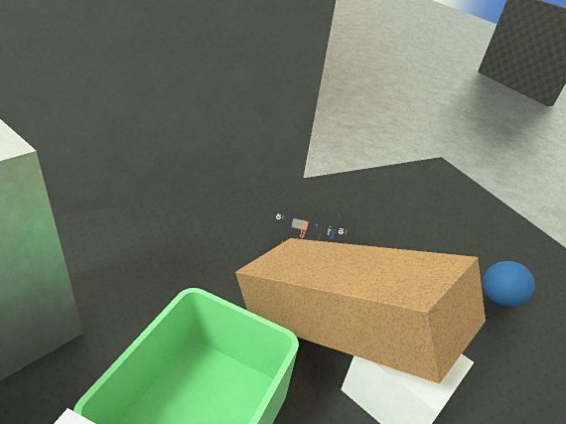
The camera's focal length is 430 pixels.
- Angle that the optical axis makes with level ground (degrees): 36°
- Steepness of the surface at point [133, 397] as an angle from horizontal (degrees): 89°
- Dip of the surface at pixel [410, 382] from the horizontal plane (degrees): 1°
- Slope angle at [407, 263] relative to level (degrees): 29°
